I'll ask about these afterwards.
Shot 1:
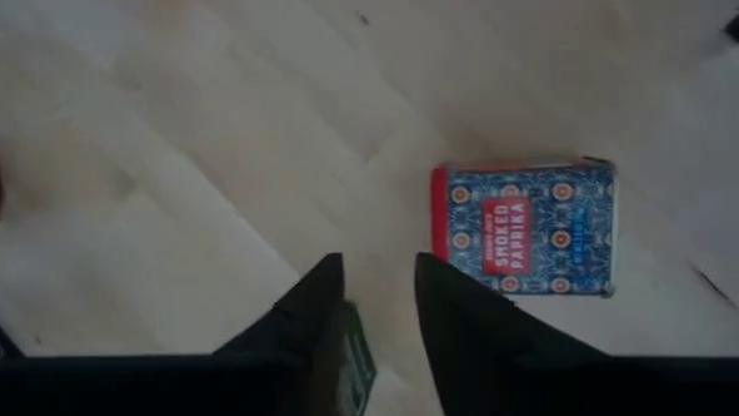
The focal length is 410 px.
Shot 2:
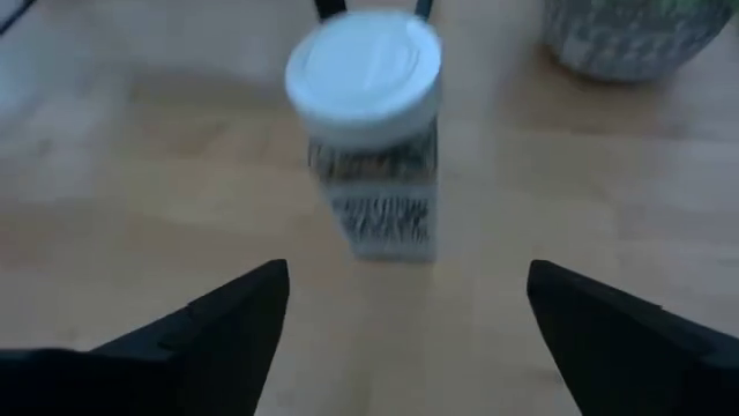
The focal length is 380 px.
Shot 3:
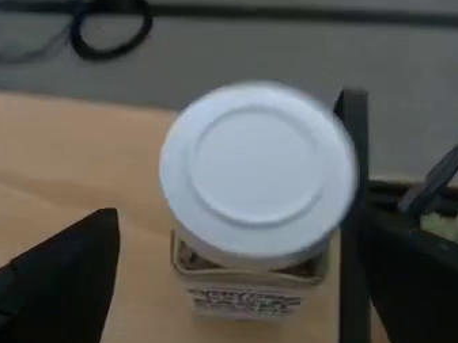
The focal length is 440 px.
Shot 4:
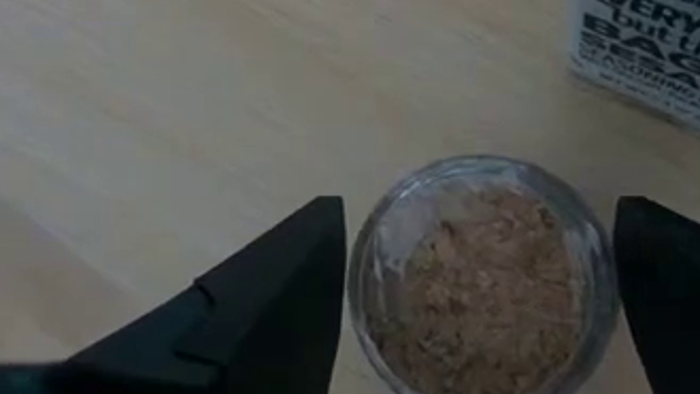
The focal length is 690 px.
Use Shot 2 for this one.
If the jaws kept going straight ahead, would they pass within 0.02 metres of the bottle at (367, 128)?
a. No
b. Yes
a
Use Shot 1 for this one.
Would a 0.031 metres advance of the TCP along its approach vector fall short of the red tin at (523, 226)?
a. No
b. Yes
b
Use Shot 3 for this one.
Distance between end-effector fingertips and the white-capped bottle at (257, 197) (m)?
0.012 metres
